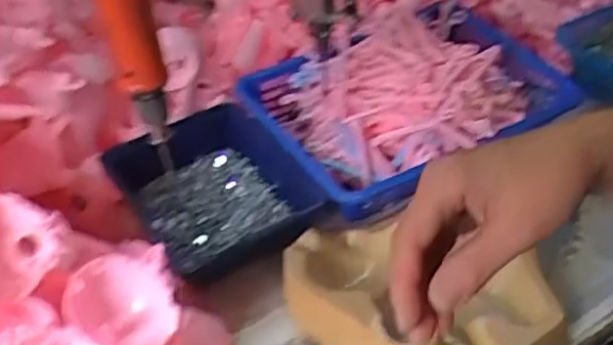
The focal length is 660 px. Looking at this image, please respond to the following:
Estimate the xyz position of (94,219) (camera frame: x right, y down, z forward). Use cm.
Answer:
(-19.2, 4.2, 59.8)

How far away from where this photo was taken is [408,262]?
33.1 centimetres

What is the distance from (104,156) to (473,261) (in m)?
0.38

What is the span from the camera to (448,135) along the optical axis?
584mm

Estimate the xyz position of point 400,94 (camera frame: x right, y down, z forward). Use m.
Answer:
(0.086, -0.072, 0.606)

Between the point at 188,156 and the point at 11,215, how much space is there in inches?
7.65

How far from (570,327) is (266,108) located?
33.9cm

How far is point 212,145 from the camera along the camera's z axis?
0.63m

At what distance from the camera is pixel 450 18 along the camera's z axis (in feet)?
2.39

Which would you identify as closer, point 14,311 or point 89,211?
point 14,311

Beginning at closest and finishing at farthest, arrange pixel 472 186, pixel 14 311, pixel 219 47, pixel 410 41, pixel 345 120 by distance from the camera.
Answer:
1. pixel 472 186
2. pixel 14 311
3. pixel 345 120
4. pixel 410 41
5. pixel 219 47

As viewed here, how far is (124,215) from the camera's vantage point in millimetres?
599

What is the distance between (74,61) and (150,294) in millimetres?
253

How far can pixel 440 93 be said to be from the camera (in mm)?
601

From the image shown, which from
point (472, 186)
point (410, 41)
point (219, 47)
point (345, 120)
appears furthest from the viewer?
point (219, 47)

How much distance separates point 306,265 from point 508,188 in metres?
0.22

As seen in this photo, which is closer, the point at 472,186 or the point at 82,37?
the point at 472,186

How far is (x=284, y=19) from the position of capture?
30.40 inches

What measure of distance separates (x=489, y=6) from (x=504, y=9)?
0.72 inches

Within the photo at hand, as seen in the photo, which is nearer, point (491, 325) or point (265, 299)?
point (491, 325)

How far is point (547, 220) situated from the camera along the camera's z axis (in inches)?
12.94

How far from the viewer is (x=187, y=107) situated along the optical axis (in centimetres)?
61.1

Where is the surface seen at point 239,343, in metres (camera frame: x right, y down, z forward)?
(-0.052, 0.131, 0.507)
